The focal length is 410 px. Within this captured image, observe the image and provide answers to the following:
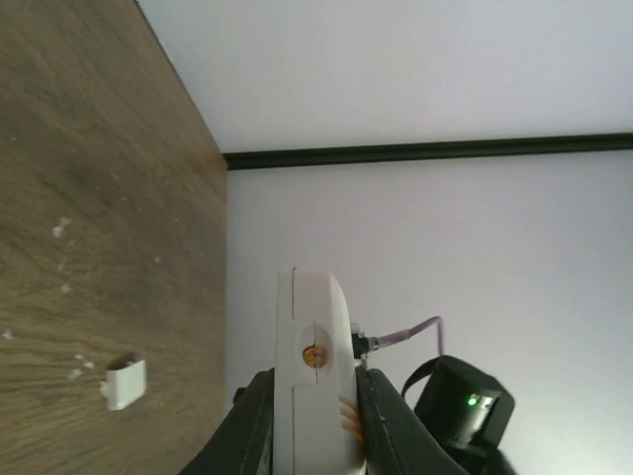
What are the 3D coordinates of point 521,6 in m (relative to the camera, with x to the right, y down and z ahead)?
(0.271, -0.305, 0.545)

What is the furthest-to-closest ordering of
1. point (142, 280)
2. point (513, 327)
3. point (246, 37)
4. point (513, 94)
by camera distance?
point (513, 327) → point (513, 94) → point (246, 37) → point (142, 280)

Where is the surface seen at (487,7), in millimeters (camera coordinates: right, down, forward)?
(225, -302, 543)

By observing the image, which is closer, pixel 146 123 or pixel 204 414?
pixel 146 123

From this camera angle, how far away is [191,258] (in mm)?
602

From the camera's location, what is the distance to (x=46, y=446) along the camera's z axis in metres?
0.278

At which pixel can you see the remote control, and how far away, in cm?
(312,400), 7.5 cm

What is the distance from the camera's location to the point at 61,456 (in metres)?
0.293

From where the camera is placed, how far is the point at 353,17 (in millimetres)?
549

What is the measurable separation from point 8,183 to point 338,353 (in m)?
0.273

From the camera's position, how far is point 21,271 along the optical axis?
0.871 feet

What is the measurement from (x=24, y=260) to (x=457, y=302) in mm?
740

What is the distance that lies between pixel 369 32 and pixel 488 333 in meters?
0.590

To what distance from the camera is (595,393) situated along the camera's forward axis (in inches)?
30.36

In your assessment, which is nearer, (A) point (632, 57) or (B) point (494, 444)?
(B) point (494, 444)

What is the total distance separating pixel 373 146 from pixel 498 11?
1.255ft

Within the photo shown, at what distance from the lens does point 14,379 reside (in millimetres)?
254

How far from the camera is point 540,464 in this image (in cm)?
74.3
